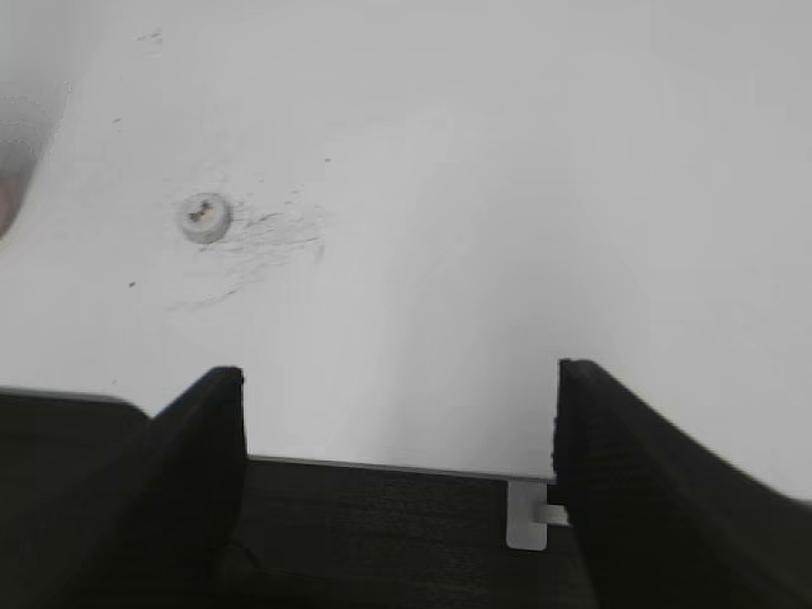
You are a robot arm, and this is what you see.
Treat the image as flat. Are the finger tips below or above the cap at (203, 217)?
Below.
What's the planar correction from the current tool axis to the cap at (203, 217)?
Left 11.3 cm, down 4.5 cm.
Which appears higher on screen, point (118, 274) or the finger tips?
Point (118, 274).
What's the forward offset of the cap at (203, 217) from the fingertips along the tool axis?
25.3 cm.
